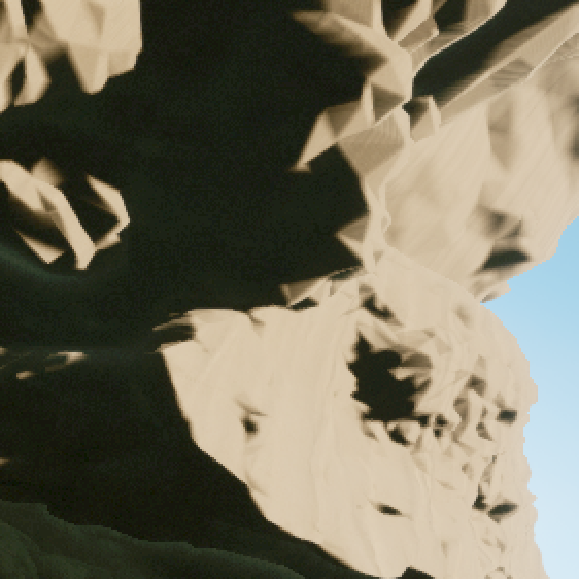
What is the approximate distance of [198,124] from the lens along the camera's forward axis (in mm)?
14203

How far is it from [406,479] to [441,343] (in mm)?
4849

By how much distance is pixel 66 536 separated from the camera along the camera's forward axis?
19.7 meters

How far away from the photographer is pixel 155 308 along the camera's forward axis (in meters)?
17.4

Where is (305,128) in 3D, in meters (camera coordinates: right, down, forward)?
(0.34, -3.44, 14.04)

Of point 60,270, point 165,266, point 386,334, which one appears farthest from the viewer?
point 386,334

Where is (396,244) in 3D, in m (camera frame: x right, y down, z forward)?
(4.18, -1.80, 26.00)

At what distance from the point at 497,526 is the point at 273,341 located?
9.24 meters

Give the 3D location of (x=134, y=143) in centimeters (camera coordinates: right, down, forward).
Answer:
(-340, -322, 1429)

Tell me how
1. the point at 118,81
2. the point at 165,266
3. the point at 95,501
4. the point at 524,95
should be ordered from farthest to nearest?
the point at 524,95 > the point at 165,266 > the point at 118,81 > the point at 95,501

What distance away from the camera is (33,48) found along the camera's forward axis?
34.9 feet

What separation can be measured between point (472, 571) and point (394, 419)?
412 centimetres

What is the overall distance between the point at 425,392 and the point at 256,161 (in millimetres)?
8099

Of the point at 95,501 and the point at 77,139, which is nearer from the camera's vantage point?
the point at 95,501

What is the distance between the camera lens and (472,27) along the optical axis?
1576cm

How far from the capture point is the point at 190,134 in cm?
1426

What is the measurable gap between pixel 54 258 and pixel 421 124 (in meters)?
11.9

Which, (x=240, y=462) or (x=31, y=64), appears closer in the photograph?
(x=31, y=64)

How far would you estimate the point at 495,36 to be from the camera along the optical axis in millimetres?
17647

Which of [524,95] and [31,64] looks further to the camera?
[524,95]

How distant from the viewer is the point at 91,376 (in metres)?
13.6

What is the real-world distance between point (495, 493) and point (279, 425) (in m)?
8.76

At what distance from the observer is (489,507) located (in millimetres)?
19106
